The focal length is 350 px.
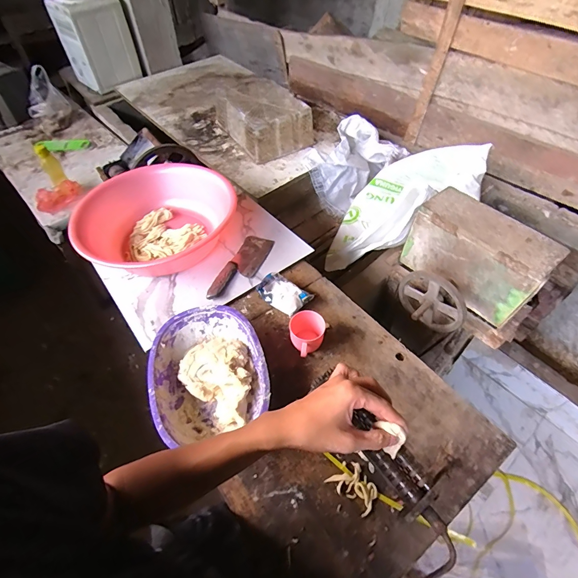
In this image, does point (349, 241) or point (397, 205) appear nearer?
point (397, 205)

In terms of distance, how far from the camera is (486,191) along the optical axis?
152.6cm

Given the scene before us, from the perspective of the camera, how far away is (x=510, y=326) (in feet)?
3.214

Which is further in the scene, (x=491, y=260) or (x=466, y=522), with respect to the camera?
(x=466, y=522)

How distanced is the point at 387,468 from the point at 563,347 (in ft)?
5.928

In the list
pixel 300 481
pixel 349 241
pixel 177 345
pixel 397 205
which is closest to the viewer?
pixel 300 481

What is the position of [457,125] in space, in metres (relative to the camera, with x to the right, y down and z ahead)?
(0.763, -0.739, 1.589)

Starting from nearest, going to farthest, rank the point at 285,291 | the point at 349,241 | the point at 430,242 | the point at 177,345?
1. the point at 177,345
2. the point at 285,291
3. the point at 430,242
4. the point at 349,241

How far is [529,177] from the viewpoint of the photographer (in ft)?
4.884

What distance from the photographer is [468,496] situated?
1.925ft

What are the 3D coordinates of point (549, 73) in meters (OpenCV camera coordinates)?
(0.930, -0.770, 1.259)

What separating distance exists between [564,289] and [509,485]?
77.8 centimetres

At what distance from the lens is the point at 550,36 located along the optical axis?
3.966 ft

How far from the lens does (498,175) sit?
155.1 centimetres

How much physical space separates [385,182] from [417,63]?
21.74 inches

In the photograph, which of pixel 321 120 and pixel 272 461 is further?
pixel 321 120

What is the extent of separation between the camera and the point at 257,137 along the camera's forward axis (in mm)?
1581

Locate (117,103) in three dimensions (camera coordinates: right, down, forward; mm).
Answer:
(-1033, -1115, 2085)

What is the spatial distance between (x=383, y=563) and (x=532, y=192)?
5.177 ft

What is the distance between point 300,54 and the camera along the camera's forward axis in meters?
1.968

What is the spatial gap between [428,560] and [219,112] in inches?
83.73

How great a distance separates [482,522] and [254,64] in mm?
2708

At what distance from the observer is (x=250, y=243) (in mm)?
965
